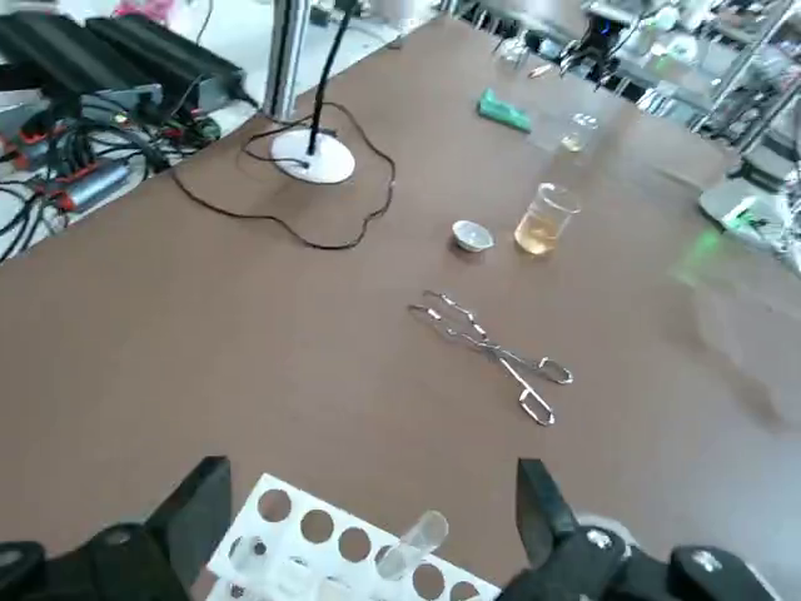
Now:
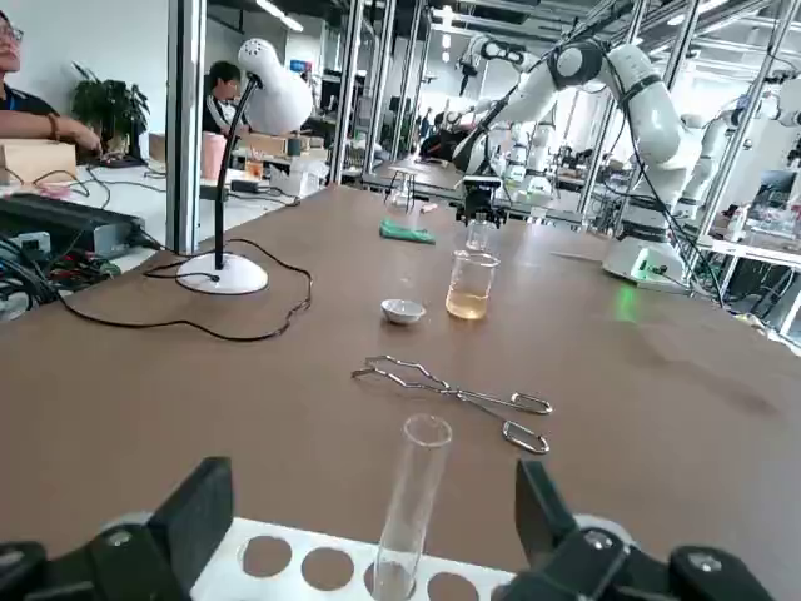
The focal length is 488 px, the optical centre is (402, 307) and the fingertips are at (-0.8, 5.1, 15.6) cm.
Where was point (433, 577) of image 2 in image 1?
[420, 567]
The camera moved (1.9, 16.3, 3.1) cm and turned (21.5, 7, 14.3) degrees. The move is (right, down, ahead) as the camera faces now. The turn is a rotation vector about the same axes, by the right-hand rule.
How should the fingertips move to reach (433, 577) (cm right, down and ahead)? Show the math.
Match in image 1: (420, 567)
Lens distortion: small
Corrected for the turn = (420, 567) rotated by (-21.5, -7, -14.3) degrees = (470, 863)
Disparity in y = 863 - 577 = 286 px
Pixels from centre = 863 - 307 = 556 px
Depth = (focal length * move down - pixels from centre * move ahead) / disparity = (488 * 16.3 - 556 * 3.1) / 286 = (7954.4 - 1723.6) / 286 = 6230.8 / 286 = 21.8 cm
Right of the camera = (x - centre x) * depth / focal length = (433 - 402) * 21.8 / 488 = 1.4 cm
Down from the camera = (y - centre y) * depth / focal length = (577 - 307) * 21.8 / 488 = 12.1 cm
Offset = (right, down, depth) - fingertips = (1.4, 12.1, 21.8) - (-0.8, 5.1, 15.6) = (2.2, 7.0, 6.2) cm
Between the fingers? no
